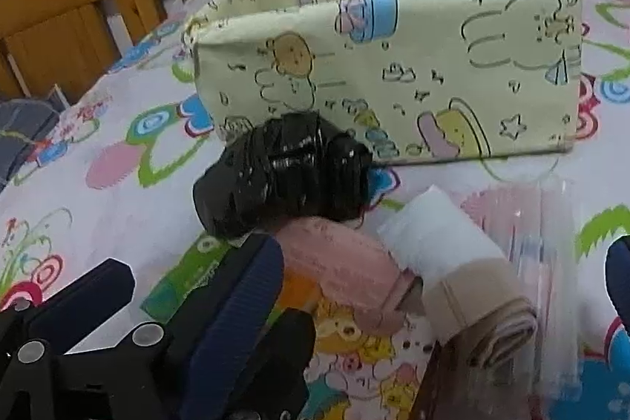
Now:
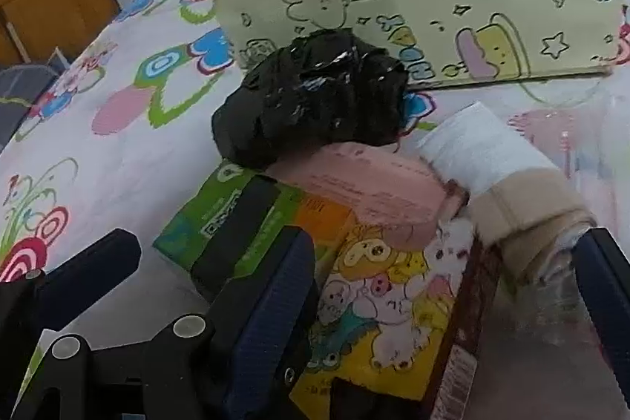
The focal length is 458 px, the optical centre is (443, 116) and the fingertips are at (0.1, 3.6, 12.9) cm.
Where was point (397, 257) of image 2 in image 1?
[367, 339]
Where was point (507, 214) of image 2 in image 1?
[454, 308]
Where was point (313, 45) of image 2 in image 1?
[283, 126]
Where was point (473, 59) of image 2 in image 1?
[435, 140]
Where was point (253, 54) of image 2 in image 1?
[231, 129]
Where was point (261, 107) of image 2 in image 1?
[234, 184]
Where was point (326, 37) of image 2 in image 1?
[295, 119]
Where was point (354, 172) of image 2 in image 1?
[318, 247]
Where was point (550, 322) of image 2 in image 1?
[482, 395]
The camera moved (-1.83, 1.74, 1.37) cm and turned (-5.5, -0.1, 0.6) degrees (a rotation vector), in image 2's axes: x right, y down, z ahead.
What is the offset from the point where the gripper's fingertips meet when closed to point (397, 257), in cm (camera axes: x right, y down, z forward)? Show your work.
Match in image 1: (367, 339)
Lens distortion: too large to triangulate
Depth by eye ~ 13.2 cm
Right of the camera ~ -1.4 cm
Down from the camera ~ 4.2 cm
From the fingertips = (right, down, depth) - fingertips = (-1.4, 4.2, 13.2) - (0.1, 3.6, 12.9) = (-1.5, 0.6, 0.3) cm
Between the fingers? yes
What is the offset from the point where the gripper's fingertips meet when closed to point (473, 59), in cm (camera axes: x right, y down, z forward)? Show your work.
Match in image 1: (435, 140)
Lens distortion: small
Without the rotation = (435, 140) rotated by (5.5, 0.1, -0.6) degrees = (436, 96)
Parallax in x = 436 - 473 = -37 px
Pixels from centre = 436 - 443 = -7 px
Depth = (focal length * move right - pixels from centre * move ahead) / parallax = (458 * (-1.83) - (-7) * 1.37) / (-37) = (-838.14 - (-9.59)) / (-37) = -828.55 / (-37) = 22.4 cm
Right of the camera = (x - centre x) * depth / focal length = (473 - 443) * 22.4 / 458 = 1.5 cm
Down from the camera = (y - centre y) * depth / focal length = (59 - 116) * 22.4 / 458 = -2.8 cm
From the fingertips = (right, down, depth) - fingertips = (1.5, -2.8, 22.4) - (0.1, 3.6, 12.9) = (1.4, -6.4, 9.5) cm
Between the fingers? no
